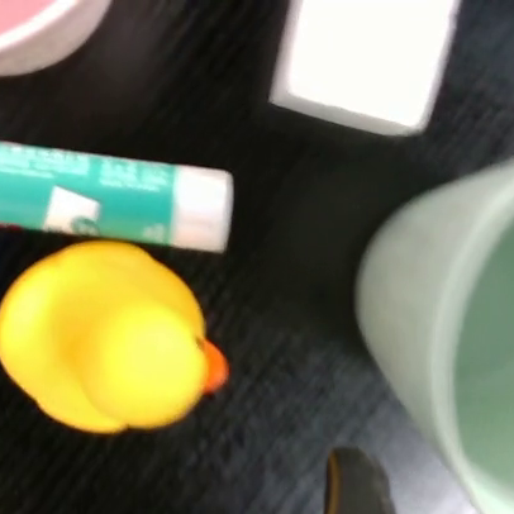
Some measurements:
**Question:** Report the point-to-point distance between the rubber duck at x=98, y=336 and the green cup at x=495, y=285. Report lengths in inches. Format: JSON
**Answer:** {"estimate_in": 4.3}

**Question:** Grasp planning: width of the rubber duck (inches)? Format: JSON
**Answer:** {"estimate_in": 1.8}

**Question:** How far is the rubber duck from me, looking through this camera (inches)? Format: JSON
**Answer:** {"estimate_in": 6.7}

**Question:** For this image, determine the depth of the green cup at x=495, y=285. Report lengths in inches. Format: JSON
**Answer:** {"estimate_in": 8.3}

